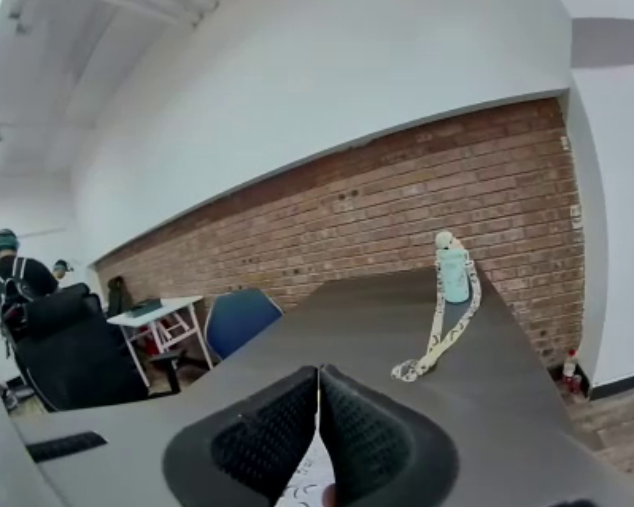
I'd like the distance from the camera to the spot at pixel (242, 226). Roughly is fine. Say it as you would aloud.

One hundred seventy-four centimetres.

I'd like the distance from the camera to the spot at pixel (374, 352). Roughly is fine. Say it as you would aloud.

Sixty-one centimetres.

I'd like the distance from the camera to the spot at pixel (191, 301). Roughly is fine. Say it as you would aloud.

Two hundred two centimetres.

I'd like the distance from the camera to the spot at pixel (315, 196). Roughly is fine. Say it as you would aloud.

One hundred forty-three centimetres.

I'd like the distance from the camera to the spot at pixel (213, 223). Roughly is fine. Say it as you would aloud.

One hundred eighty-six centimetres.

